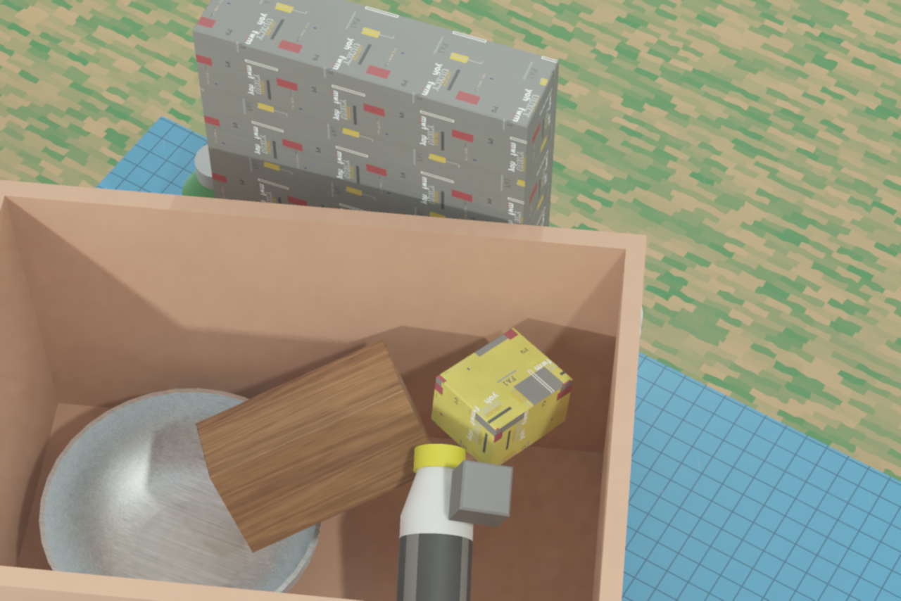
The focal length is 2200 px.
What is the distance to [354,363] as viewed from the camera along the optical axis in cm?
130.1

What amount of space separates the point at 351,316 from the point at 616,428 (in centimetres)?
22.1

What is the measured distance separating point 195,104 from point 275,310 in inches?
43.76

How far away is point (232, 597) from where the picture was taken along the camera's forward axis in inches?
43.70

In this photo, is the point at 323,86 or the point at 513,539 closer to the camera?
the point at 323,86

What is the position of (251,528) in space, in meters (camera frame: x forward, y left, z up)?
(1.295, 0.117, -0.135)

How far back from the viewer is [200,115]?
239.3 cm

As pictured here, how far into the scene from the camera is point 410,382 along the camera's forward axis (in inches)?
54.10

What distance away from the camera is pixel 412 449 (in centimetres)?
129.2

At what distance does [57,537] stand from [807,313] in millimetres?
1092

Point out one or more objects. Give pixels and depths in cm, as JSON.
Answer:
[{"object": "box", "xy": [501, 398], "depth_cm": 125.7}]

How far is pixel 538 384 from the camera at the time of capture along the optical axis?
1.27 meters

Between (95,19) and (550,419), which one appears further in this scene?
(95,19)

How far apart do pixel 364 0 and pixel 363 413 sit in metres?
1.29

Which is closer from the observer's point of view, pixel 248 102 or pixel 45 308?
pixel 248 102

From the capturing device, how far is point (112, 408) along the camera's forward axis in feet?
4.49

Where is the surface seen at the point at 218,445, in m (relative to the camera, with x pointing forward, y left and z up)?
(1.286, 0.136, -0.085)

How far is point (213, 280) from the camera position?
1.31 m
